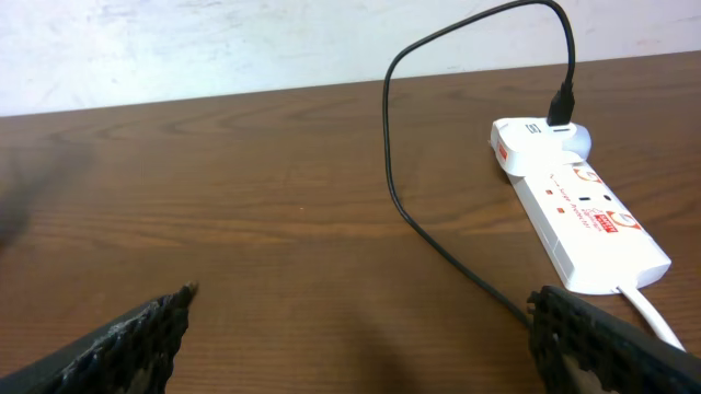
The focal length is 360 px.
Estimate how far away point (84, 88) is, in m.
0.602
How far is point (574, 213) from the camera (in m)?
0.258
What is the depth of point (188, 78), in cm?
58.4
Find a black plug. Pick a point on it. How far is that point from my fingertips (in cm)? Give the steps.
Where the fingertips would meet: pixel (346, 325), depth ≈ 9.5 cm
Black plug: pixel (563, 100), depth ≈ 28.6 cm
Forward = object depth - fingertip depth = 28.6 - 9.5 = 19.1 cm
Right of the fingertips ≈ 17.6 cm
Down from the fingertips ≈ -11.2 cm
Total distance = sqrt(forward^2 + right^2 + down^2) = sqrt(19.1^2 + 17.6^2 + (-11.2)^2) = 28.3 cm
